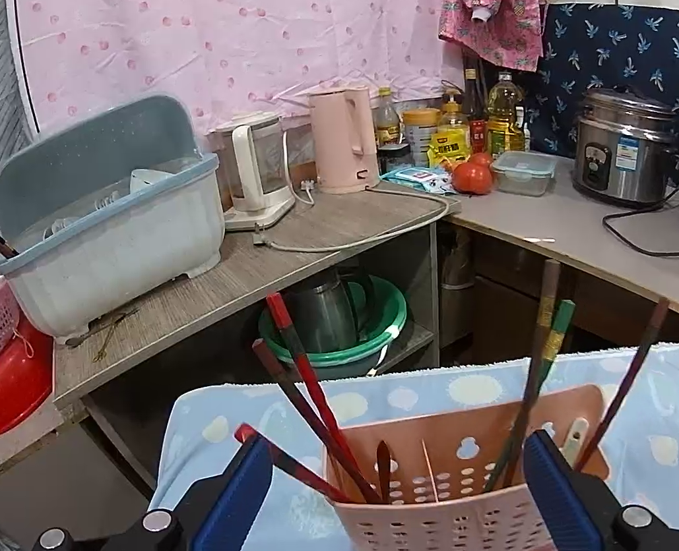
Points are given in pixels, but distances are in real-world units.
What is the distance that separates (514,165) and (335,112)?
0.42 m

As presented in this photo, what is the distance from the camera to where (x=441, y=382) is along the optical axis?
447 millimetres

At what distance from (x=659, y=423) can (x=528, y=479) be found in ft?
1.17

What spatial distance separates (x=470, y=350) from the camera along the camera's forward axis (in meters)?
1.13

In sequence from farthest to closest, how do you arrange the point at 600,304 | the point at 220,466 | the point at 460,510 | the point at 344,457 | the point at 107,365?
the point at 600,304
the point at 107,365
the point at 220,466
the point at 344,457
the point at 460,510

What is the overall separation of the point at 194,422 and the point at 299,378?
1.338 ft

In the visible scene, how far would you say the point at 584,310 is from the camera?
70.5cm

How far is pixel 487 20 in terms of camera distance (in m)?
0.92

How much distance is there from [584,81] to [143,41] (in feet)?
3.73

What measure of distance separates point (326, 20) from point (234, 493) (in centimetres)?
105.9

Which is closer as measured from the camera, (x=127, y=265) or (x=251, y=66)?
(x=127, y=265)

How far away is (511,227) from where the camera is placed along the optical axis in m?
0.73

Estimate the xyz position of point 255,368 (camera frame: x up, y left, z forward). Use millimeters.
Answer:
(-225, 211, 974)

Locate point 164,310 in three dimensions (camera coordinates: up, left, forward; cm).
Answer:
(-4.8, 27.5, 59.3)

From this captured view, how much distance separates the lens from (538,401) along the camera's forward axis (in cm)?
23.2

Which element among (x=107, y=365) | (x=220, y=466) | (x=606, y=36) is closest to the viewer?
(x=220, y=466)

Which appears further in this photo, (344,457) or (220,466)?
(220,466)

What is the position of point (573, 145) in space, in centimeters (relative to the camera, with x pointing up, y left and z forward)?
(44.4, -73.1, 110.8)

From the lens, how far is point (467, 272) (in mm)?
992

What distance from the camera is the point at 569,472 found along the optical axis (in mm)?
79

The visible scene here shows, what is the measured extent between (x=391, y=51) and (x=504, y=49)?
35.3 cm

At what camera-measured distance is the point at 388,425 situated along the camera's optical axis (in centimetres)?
24.2

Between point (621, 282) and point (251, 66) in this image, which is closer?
point (621, 282)
